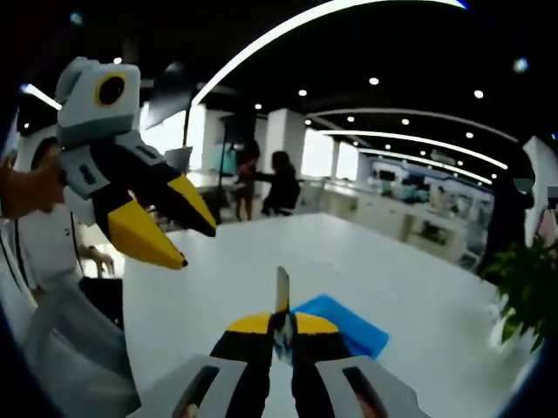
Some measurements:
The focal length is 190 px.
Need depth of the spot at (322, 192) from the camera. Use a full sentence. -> Measured from the camera, the spot at (322, 192) is 6.6 feet away.
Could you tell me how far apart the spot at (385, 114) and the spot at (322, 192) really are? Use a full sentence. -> Between the spot at (385, 114) and the spot at (322, 192), the distance is 9.2 feet.
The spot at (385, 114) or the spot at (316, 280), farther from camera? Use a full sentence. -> Ranking the spot at (385, 114) and the spot at (316, 280) by depth, the farther comes out as the spot at (385, 114).
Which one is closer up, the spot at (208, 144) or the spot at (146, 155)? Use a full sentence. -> Comparing the spot at (208, 144) and the spot at (146, 155), the smaller distance from the camera belongs to the spot at (146, 155).
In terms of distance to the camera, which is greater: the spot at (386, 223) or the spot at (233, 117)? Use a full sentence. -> In terms of distance to the camera, between the spot at (386, 223) and the spot at (233, 117) the larger belongs to the spot at (386, 223).
